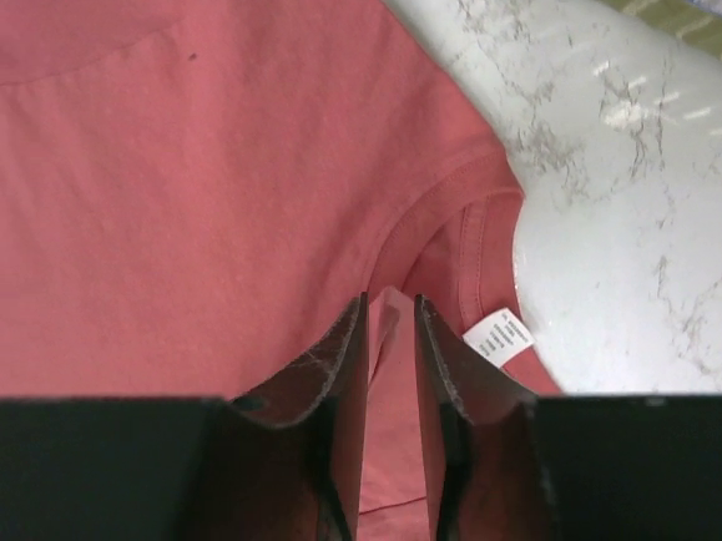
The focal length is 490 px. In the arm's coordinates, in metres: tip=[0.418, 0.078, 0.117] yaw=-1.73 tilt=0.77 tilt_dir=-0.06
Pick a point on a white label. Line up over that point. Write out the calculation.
White label: at (498, 337)
Where the gripper would land: (410, 263)
Error right in the image: about 0.044 m
Error up in the image: about -0.037 m
Image right, in the arm's axes = (cos(yaw), sin(yaw)) = (cos(-1.73), sin(-1.73)) = (-0.159, -0.987)
Image up, in the arm's axes = (-sin(yaw), cos(yaw)) = (0.987, -0.159)
Move = error right * image right + error up * image up = 0.044 * (-0.159, -0.987) + (-0.037) * (0.987, -0.159) = (-0.044, -0.038) m
Target = tip + move = (0.418, 0.078) + (-0.044, -0.038) = (0.374, 0.040) m
Distance to move = sqrt((-0.044)^2 + (-0.038)^2) = 0.058 m
Lined up already (within 0.02 m)? 0.058 >= 0.02, so no
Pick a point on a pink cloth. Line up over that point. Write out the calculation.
Pink cloth: at (187, 167)
Where the gripper would land: (410, 263)
Error right in the image: about -0.115 m
Error up in the image: about 0.050 m
Image right, in the arm's axes = (cos(yaw), sin(yaw)) = (cos(-1.73), sin(-1.73)) = (-0.159, -0.987)
Image up, in the arm's axes = (-sin(yaw), cos(yaw)) = (0.987, -0.159)
Move = error right * image right + error up * image up = -0.115 * (-0.159, -0.987) + 0.050 * (0.987, -0.159) = (0.068, 0.106) m
Target = tip + move = (0.418, 0.078) + (0.068, 0.106) = (0.486, 0.184) m
Distance to move = sqrt(0.068^2 + 0.106^2) = 0.126 m
Lined up already (within 0.02 m)? 0.126 >= 0.02, so no
